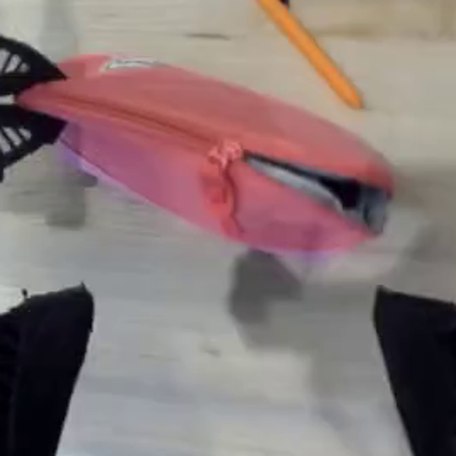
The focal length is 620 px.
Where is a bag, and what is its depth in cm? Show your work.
Location: (170, 139)
Endpoints: (33, 88), (387, 219)
Size in the image = √((387 − 33)² + (219 − 88)²) = 377 px
Real size ≈ 21.3 cm
Depth = focal length × real size ÷ size in the image = 620 × 21.3 ÷ 377 = 35.0 cm
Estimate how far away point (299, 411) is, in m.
0.408
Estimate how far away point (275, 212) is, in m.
0.342
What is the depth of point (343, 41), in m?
0.391
